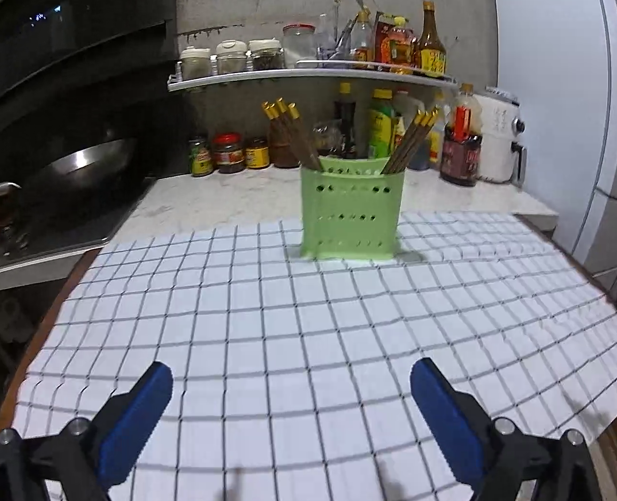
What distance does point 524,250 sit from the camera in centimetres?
45.7

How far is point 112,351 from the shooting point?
10.56 inches

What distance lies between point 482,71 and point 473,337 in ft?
3.347

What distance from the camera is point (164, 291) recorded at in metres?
0.361

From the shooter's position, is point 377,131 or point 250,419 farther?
point 377,131

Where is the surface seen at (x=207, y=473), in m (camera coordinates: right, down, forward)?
(-0.077, 0.170, 0.170)

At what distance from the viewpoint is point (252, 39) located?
2.254 ft

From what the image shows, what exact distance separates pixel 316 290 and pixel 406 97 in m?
0.728

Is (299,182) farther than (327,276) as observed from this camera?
Yes

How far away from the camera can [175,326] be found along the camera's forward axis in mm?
308

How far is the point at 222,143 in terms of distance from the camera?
2.559 feet

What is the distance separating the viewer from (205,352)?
278 mm

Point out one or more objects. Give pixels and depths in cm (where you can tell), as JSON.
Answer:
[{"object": "green perforated utensil holder", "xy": [352, 209], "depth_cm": 39.1}, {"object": "wok", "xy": [84, 161]}, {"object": "marble counter", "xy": [243, 190], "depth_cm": 69.5}, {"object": "shelf", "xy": [311, 73], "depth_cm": 65.9}, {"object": "checked cloth", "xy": [291, 344], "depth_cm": 29.2}]

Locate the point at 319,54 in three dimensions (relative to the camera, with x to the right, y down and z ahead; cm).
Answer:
(3.7, -53.7, 67.7)

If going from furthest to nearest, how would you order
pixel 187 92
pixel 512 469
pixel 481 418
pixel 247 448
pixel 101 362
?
1. pixel 187 92
2. pixel 101 362
3. pixel 247 448
4. pixel 481 418
5. pixel 512 469

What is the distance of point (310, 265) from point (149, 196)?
55.2 cm

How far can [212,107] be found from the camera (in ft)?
2.540

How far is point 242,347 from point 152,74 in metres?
0.809
